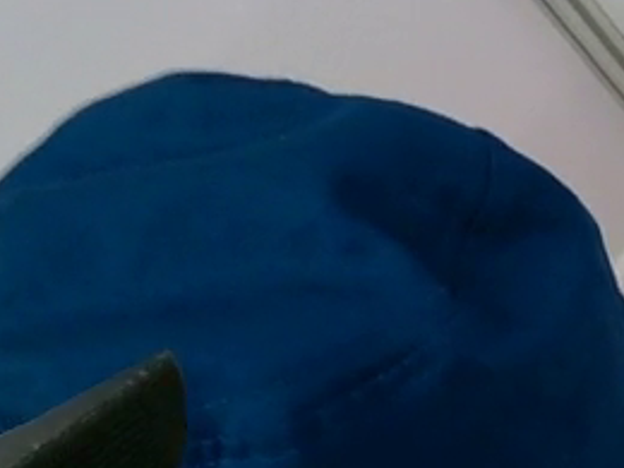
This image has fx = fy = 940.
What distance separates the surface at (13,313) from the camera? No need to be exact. 21 cm
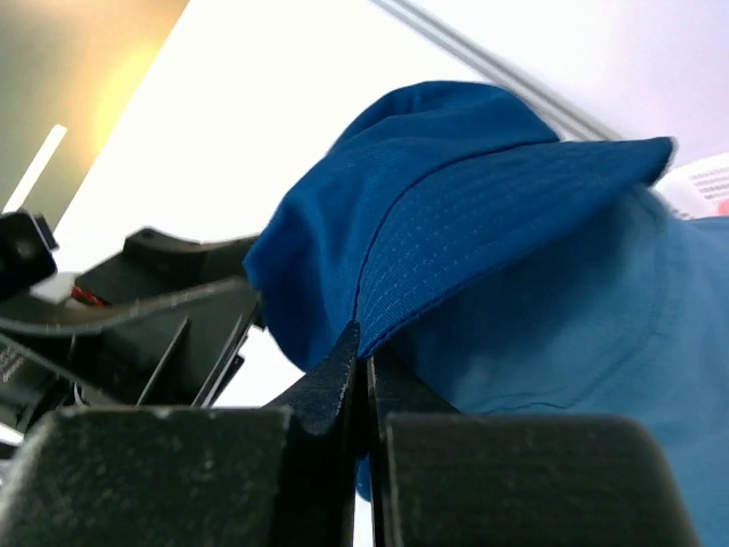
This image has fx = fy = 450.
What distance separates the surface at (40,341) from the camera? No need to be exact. 21 cm
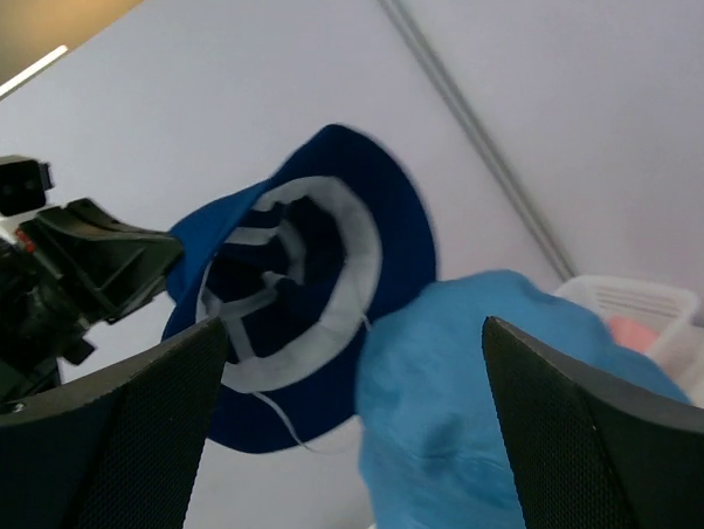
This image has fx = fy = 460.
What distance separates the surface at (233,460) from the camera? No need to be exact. 82 cm
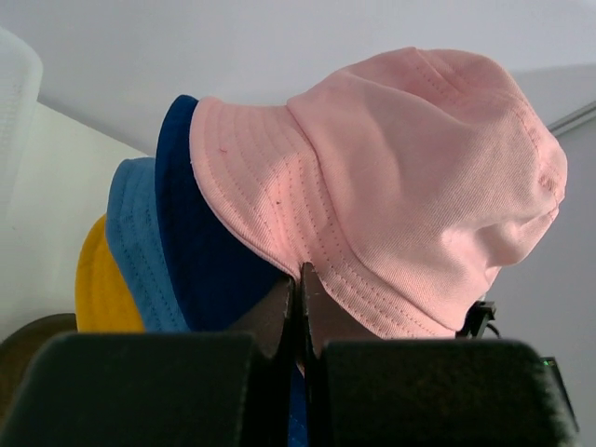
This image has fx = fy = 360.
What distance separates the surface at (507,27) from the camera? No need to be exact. 60 cm
